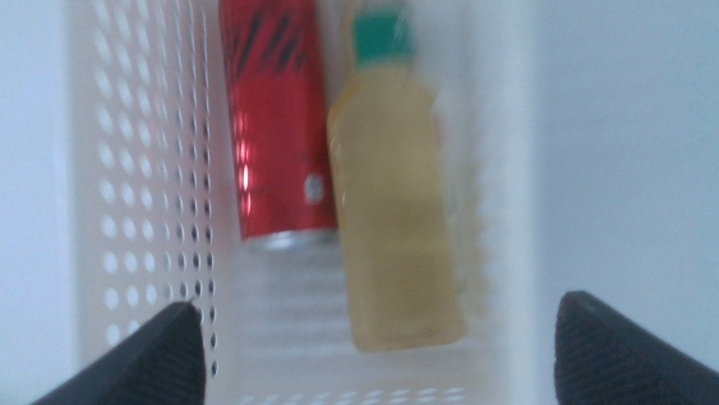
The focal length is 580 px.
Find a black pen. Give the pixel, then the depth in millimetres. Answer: can't see any black pen
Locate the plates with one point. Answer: no plates in this image
Give a pixel on a yellow-liquid bottle, and its distance along the optical axis in millimetres. Answer: (x=395, y=219), 273 millimetres
Locate the red can and estimate the distance from the camera (millimetres). Answer: (x=275, y=115), 287 millimetres
